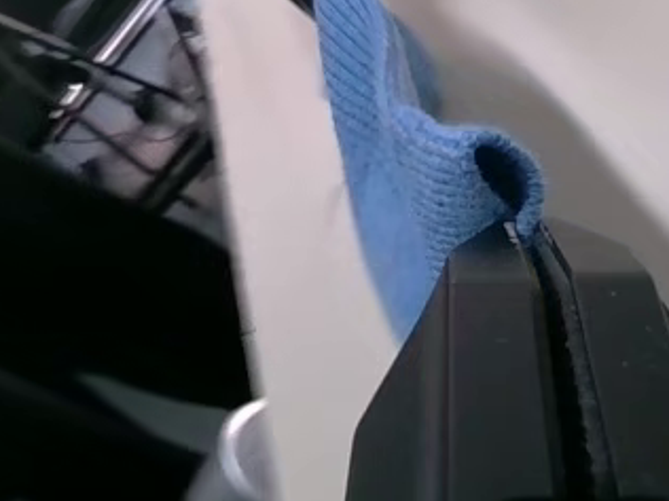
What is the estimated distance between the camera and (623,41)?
177 millimetres

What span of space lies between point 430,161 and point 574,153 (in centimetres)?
8.9

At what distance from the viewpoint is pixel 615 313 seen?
68 mm

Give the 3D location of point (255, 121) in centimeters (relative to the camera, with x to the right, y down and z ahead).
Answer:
(-2.9, -4.9, 31.9)

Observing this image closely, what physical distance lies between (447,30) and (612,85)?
7.3cm

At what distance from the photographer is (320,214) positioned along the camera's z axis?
0.26m

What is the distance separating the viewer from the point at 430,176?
0.319 feet

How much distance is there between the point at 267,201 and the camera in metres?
0.29

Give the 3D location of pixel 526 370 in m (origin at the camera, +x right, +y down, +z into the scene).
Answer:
(0.015, 0.009, 0.065)

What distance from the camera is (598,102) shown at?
17.7 cm

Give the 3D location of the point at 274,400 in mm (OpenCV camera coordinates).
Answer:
(-16, 41, 239)

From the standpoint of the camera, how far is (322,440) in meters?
0.21

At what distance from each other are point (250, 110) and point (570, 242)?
258mm

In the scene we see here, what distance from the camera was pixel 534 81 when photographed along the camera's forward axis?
0.20 meters

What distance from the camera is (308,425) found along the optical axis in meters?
0.22

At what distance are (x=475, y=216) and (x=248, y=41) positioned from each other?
0.921ft
